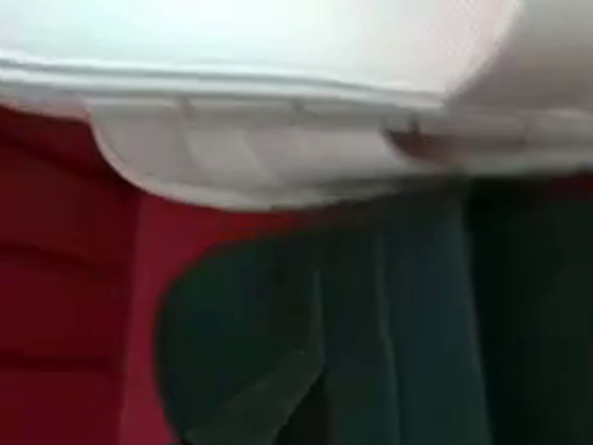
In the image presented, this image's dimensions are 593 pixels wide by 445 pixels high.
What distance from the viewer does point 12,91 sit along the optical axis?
146 millimetres

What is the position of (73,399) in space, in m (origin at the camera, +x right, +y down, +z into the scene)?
(-0.071, 0.058, 0.245)

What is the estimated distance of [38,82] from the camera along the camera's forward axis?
13.9cm

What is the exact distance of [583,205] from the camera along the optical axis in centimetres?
18.8

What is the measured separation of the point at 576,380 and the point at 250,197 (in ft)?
0.365

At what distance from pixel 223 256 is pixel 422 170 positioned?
70mm

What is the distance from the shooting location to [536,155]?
171 mm

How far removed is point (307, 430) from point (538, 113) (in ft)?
0.261

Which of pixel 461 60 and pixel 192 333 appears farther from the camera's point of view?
pixel 192 333

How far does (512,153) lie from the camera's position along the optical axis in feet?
0.562

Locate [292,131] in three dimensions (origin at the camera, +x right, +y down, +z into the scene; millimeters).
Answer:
(0, -22, 175)

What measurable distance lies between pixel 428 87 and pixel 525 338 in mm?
91

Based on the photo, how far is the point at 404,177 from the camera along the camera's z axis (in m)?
0.183

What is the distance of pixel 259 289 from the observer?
20.8 centimetres

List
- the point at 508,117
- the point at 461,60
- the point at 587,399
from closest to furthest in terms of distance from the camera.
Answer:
the point at 461,60
the point at 508,117
the point at 587,399

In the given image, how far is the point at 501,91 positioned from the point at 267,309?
0.343ft

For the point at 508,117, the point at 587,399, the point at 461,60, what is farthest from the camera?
the point at 587,399

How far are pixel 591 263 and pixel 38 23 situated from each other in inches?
5.53

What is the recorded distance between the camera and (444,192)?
18.2 cm

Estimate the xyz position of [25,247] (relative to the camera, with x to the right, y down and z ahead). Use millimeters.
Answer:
(-81, 8, 234)

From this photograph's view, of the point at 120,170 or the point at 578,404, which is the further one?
the point at 120,170

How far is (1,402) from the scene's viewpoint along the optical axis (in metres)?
0.223

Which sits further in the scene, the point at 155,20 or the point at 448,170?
the point at 448,170
